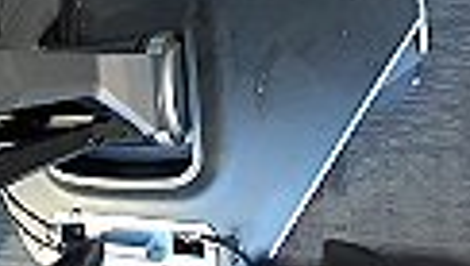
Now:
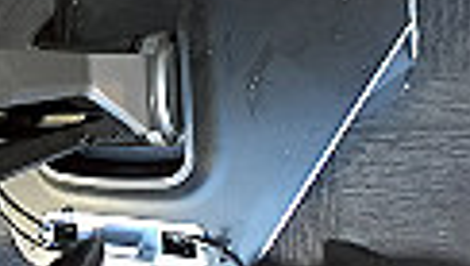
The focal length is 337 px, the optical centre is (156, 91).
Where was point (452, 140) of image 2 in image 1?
[462, 137]
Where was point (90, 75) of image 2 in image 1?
[97, 75]
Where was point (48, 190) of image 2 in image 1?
[54, 191]
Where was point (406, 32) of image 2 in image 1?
[414, 29]
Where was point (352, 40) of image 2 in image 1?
[360, 36]
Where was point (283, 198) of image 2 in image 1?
[291, 198]
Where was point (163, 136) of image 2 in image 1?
[171, 136]
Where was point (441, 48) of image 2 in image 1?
[449, 43]
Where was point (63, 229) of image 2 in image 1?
[71, 229]
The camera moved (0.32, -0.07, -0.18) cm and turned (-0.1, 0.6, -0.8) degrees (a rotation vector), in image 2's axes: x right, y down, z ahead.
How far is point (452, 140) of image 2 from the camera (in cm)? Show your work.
Match in image 1: (462, 137)
Lens distortion: small
With the camera's turn undone = (462, 137) rotated by (0.1, -0.6, 0.8) degrees = (455, 140)
Shift in x = 455 − 452 = 3 px, too small to triangulate
Estimated depth ≈ 56.4 cm
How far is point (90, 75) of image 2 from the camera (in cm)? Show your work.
Match in image 1: (97, 75)
Lens distortion: small
With the camera's turn undone = (97, 75) rotated by (0.1, -0.6, 0.8) degrees = (94, 74)
Shift in x = 94 − 90 = 4 px, too small to triangulate
Estimated depth ≈ 25.6 cm
